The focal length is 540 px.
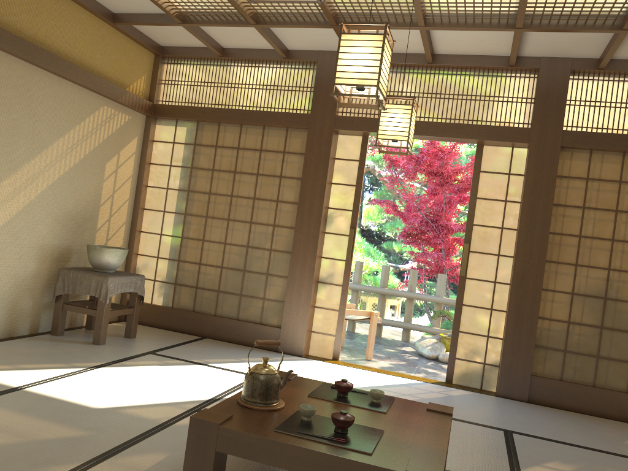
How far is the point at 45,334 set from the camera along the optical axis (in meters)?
4.73

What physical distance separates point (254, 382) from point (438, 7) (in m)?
3.15

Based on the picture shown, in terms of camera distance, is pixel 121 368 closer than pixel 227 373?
Yes

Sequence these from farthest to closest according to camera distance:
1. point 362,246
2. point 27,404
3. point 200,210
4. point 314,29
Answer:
point 362,246
point 200,210
point 314,29
point 27,404

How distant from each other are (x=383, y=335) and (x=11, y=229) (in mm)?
5804

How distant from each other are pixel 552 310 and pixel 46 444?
13.1ft

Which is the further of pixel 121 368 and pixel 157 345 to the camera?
pixel 157 345

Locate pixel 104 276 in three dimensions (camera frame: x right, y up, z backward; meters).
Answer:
(-1.78, -0.35, -4.61)

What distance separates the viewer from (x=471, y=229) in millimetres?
5047

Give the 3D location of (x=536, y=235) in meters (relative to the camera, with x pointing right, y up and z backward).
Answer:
(1.93, 0.00, -4.70)

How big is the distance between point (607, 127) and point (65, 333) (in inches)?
200

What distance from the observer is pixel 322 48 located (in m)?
5.30

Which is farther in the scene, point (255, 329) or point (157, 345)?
point (255, 329)

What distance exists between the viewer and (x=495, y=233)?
5.00m

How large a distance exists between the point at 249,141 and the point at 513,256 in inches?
111

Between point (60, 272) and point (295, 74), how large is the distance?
2920mm

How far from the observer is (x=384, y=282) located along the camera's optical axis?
7836 millimetres

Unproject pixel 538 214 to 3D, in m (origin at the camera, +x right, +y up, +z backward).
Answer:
(1.94, 0.18, -4.71)

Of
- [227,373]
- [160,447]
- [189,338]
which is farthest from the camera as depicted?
[189,338]

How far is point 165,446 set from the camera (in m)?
2.71

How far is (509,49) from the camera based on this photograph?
470 centimetres

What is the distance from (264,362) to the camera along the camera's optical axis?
8.22 feet

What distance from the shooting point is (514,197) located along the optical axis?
496cm
